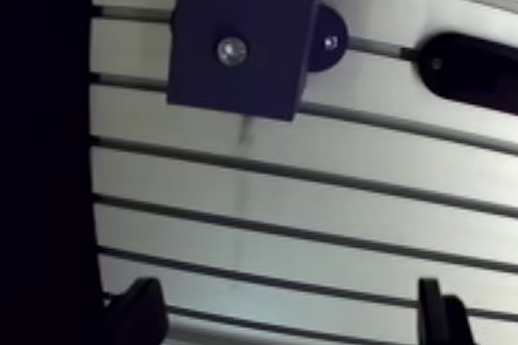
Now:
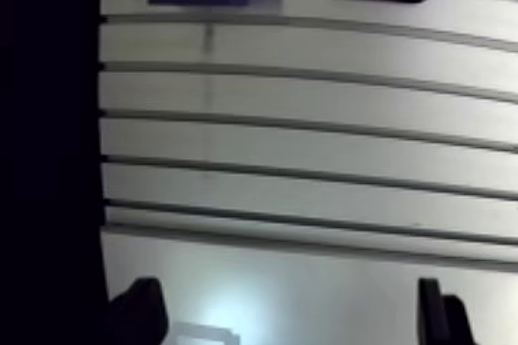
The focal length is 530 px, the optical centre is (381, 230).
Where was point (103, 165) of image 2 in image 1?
[101, 256]
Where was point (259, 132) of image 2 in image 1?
[305, 246]
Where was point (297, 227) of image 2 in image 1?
[340, 344]
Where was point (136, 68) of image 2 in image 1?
[142, 147]
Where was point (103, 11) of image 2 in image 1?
[95, 68]
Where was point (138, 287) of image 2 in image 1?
on the gripper
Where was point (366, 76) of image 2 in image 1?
[448, 194]
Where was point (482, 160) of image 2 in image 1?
out of view
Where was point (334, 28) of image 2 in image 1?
[417, 131]
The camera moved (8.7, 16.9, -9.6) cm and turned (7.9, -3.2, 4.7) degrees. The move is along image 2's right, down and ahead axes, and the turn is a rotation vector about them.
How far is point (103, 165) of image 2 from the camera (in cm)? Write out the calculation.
Match in image 1: (101, 256)
Lens distortion: too large to triangulate
Depth: about 51.3 cm
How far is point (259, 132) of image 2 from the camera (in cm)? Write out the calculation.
Match in image 1: (305, 246)
Lens distortion: small
Without the rotation = (305, 246) rotated by (-7.9, 3.2, -4.7) degrees = (339, 325)
Shift in y = 325 - 132 = 193 px
Pixels from centre = 325 - 230 = 95 px
Depth = (focal length * move down - pixels from centre * move ahead) / shift = (530 * 16.9 - 95 * (-9.6)) / 193 = (8957 - (-912)) / 193 = 9869 / 193 = 51.1 cm
